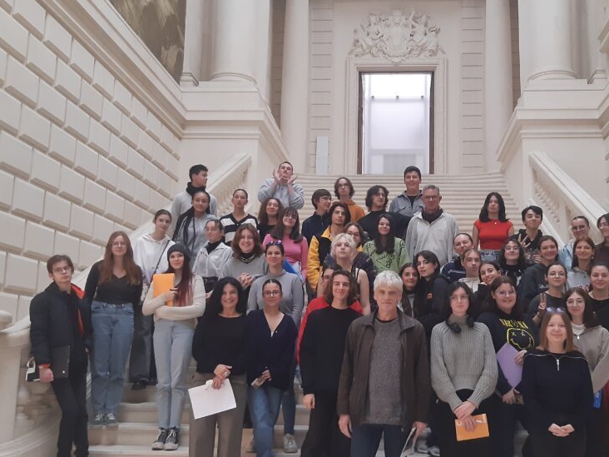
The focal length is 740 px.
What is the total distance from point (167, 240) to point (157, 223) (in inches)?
8.6

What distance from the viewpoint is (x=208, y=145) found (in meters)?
12.9

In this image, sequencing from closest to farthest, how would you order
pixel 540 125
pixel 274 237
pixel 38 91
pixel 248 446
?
pixel 248 446, pixel 274 237, pixel 38 91, pixel 540 125

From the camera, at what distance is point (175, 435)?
18.1 ft

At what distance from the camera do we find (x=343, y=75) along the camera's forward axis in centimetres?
1848

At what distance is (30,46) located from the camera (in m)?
8.11

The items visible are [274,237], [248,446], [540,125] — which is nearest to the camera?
[248,446]

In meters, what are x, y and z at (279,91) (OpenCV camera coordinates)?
(-0.60, -3.43, 18.60)

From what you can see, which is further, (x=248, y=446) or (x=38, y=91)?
(x=38, y=91)

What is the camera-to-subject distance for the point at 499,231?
7.17 metres

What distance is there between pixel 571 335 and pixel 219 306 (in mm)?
2393

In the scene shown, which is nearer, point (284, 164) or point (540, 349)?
point (540, 349)

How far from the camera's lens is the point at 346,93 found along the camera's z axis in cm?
1832

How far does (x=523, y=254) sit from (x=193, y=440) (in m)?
3.34

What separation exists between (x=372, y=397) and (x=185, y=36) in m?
10.3

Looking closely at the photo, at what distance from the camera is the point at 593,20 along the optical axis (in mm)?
13050

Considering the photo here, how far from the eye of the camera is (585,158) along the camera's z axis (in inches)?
471

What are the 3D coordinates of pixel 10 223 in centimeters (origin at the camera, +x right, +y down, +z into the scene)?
(-291, -5, 755)

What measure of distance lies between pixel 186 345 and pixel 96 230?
14.0ft

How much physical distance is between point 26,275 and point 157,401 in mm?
2829

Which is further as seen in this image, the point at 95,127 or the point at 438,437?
the point at 95,127

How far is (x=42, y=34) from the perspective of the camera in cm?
836

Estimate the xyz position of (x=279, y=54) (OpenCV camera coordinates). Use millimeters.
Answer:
(-605, -4364, 18712)
